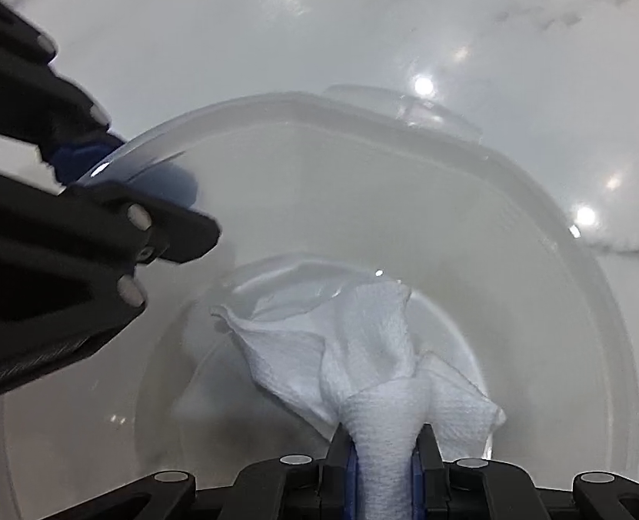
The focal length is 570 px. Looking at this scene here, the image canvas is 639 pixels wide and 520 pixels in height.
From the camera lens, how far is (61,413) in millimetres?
202

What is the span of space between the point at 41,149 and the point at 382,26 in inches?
6.92

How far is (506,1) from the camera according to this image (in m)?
0.26

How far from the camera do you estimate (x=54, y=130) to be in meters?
0.14

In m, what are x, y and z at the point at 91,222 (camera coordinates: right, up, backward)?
(-0.049, 0.008, -0.116)

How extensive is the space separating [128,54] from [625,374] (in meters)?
0.26

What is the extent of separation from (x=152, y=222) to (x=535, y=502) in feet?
0.37

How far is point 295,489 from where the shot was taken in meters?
0.10

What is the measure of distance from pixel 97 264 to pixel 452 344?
0.13 metres

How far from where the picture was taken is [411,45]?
252 millimetres

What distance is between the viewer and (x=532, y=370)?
0.649 feet

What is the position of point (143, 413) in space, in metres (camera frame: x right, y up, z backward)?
(-0.066, -0.055, -0.201)

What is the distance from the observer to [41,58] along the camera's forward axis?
0.14m

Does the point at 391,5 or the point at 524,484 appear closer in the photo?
the point at 524,484

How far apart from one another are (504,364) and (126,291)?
14.1 cm

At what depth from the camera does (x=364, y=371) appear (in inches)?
5.64

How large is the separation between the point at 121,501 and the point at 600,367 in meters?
0.18

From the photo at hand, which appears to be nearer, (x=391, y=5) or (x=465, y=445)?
(x=465, y=445)

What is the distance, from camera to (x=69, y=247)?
0.11 m

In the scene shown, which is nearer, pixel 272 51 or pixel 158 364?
pixel 158 364

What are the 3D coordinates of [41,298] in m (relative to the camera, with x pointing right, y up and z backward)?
(-0.051, -0.006, -0.097)

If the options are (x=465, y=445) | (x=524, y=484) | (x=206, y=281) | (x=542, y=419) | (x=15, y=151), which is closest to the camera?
(x=524, y=484)

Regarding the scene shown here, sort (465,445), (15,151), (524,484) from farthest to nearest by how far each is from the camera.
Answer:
(15,151) → (465,445) → (524,484)
